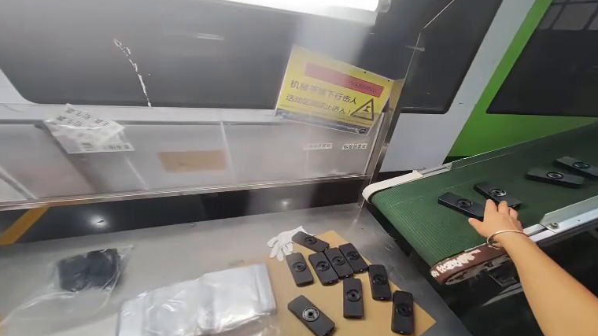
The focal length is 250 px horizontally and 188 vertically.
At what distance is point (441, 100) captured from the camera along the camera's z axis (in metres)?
0.77

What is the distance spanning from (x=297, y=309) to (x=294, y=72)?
0.73m

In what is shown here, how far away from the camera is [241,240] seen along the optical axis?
0.79 meters

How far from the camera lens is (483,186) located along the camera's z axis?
60.3 cm

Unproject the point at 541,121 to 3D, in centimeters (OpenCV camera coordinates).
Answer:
(91.0, -23.9, 82.7)

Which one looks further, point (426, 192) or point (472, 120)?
point (472, 120)

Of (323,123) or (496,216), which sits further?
(323,123)

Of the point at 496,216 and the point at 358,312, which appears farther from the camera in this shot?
the point at 358,312

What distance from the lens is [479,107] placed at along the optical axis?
0.81 meters

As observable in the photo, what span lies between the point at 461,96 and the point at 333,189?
97.9cm

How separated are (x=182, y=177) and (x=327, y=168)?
0.42m

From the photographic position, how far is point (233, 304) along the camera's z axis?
0.57m

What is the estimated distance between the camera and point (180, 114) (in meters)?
0.62

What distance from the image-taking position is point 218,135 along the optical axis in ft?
2.24

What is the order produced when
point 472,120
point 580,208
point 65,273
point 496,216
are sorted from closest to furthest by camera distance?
point 496,216
point 580,208
point 65,273
point 472,120

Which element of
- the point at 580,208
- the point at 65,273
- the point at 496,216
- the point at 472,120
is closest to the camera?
the point at 496,216

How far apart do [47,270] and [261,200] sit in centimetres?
91.0

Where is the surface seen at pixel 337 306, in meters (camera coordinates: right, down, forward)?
(0.092, 0.452, 0.562)

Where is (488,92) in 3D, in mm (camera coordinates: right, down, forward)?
(637, -338, 786)

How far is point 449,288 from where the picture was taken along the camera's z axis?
0.79m

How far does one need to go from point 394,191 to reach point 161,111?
2.009 ft

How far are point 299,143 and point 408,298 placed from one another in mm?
627

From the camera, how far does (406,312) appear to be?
0.53 m
